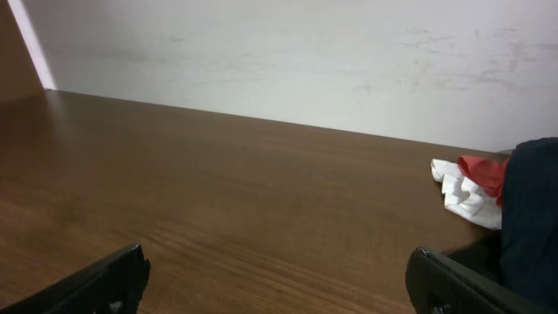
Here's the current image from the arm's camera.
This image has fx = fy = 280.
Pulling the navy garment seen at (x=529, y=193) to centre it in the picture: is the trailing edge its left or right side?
right

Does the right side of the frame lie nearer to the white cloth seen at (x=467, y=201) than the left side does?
yes

